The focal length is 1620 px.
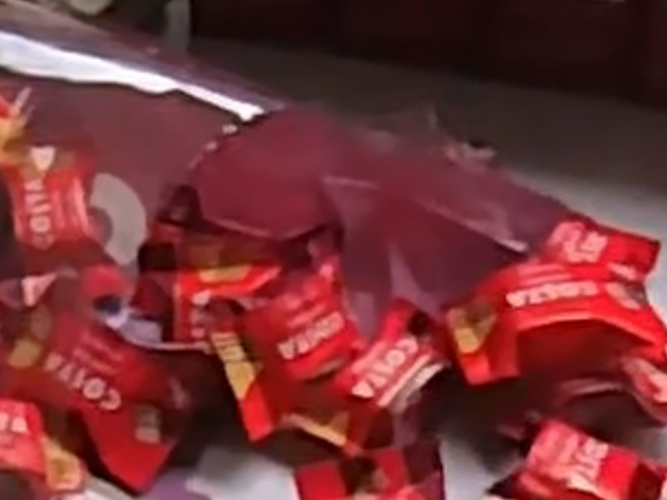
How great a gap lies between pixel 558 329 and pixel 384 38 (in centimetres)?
17.2

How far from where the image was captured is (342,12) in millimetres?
579

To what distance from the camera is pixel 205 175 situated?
18.85 inches

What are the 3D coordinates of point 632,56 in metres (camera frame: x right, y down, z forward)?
(0.105, -0.068, 0.567)

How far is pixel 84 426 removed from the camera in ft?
1.443

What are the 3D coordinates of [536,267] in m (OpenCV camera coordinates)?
(0.058, 0.005, 0.468)

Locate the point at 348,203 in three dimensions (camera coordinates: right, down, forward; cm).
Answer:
(0.5, -1.4, 48.4)

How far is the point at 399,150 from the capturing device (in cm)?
48.1

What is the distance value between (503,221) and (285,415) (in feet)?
0.285

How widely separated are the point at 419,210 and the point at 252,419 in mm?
89

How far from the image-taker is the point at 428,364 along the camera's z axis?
457 mm

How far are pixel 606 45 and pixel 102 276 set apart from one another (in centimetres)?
20.1

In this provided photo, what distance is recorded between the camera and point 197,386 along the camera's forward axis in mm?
445

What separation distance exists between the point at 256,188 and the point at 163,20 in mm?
146

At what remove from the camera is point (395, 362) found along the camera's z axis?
45.6 cm

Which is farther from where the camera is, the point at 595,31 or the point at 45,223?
the point at 595,31

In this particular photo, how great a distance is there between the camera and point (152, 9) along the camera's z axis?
59.2 centimetres

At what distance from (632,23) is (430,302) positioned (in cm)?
14.3

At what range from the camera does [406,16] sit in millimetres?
577
